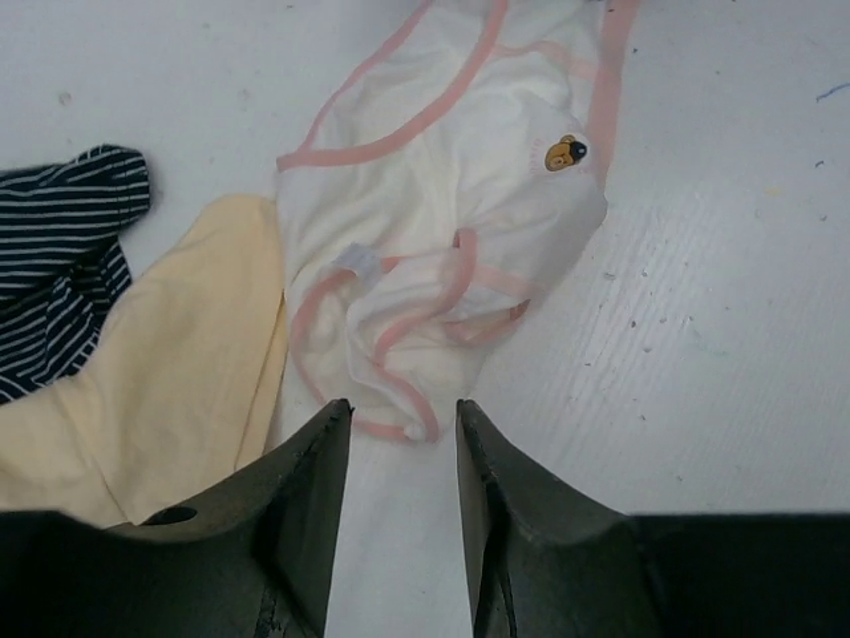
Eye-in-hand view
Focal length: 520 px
**Question:** Toward the white cloth at pixel x=446, y=160: must the beige garment at pixel x=166, y=411 shift left or right in the frame?
**Answer:** Right

**Question:** Suppose the gripper extends 11 cm forward. Do the fingertips end up beyond the point level with the beige garment at pixel x=166, y=411? Yes or no?
**Answer:** Yes

**Question:** Image-space vertical direction of the white cloth at pixel x=446, y=160 relative to the beige garment at pixel x=166, y=411: up or down?
**Answer:** Up

